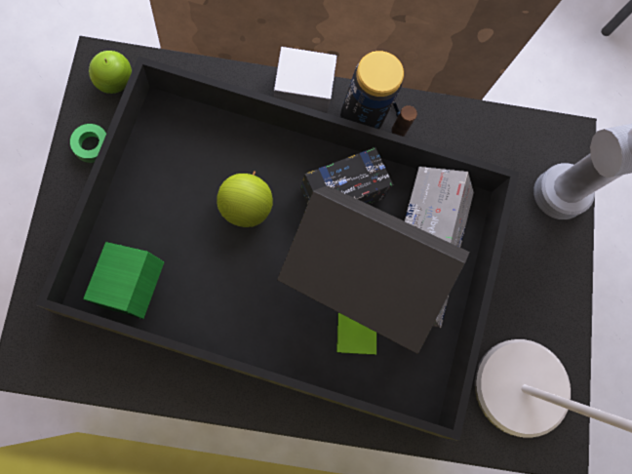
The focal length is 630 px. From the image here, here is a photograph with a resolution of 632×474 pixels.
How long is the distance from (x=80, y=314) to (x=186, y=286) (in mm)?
163

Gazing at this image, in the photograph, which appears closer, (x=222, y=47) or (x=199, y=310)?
(x=199, y=310)

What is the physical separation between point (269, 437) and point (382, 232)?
2.855ft

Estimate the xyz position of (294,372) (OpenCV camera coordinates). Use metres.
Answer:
(-0.032, 0.198, 0.921)

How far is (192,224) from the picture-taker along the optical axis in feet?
3.145

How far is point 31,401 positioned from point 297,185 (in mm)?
924

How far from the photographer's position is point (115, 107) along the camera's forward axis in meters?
0.995

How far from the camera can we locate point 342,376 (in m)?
0.927

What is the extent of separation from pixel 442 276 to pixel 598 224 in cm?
111.7

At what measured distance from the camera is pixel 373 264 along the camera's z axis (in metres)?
0.812

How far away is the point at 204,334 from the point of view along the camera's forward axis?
3.016ft

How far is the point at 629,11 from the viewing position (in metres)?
1.768

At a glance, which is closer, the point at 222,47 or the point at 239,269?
the point at 239,269

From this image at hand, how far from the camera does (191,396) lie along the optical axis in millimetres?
898

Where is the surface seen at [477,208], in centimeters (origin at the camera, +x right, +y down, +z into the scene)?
(25.5, -4.6, 101.8)

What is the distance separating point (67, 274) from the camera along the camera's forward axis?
0.890 metres

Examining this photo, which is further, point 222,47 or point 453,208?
point 222,47
